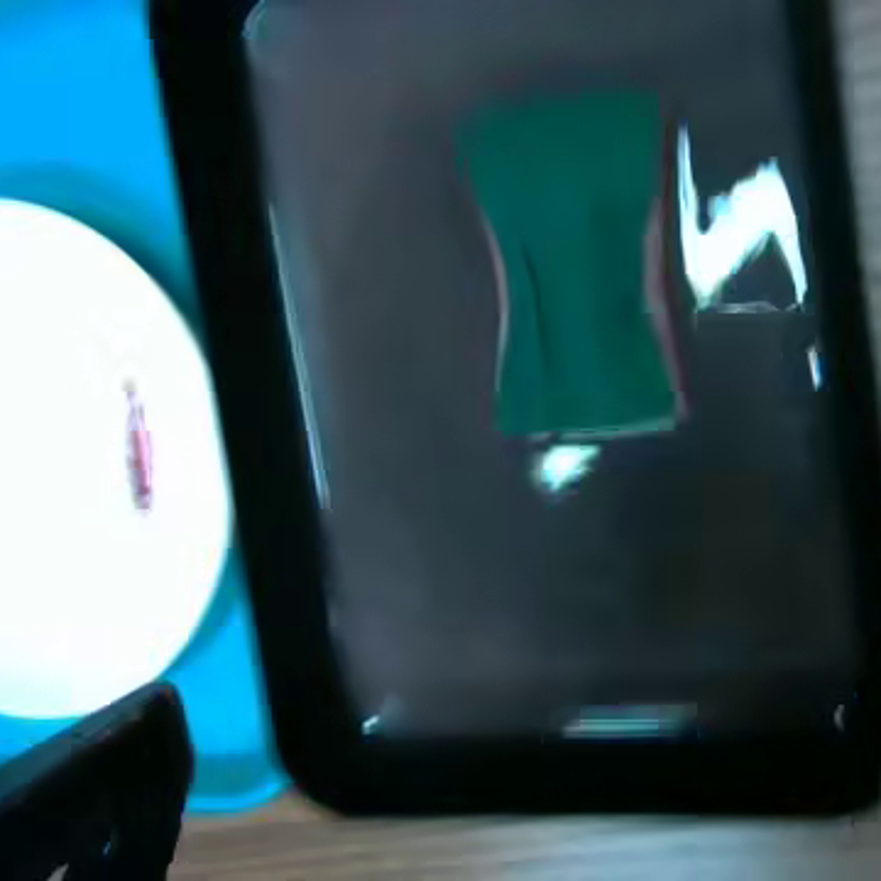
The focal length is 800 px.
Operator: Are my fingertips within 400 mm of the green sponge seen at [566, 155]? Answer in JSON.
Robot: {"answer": true}
